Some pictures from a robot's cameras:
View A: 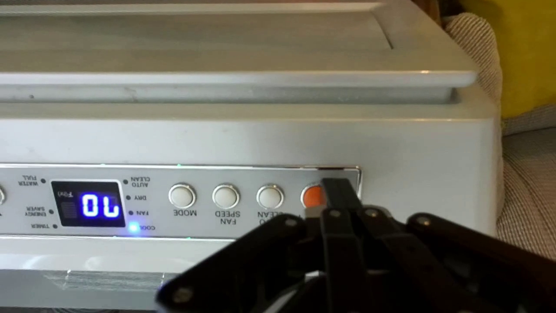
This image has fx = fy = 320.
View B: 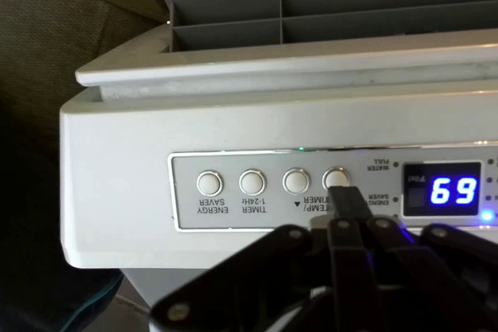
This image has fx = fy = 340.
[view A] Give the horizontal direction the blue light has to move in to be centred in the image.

right

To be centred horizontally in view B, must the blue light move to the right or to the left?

left

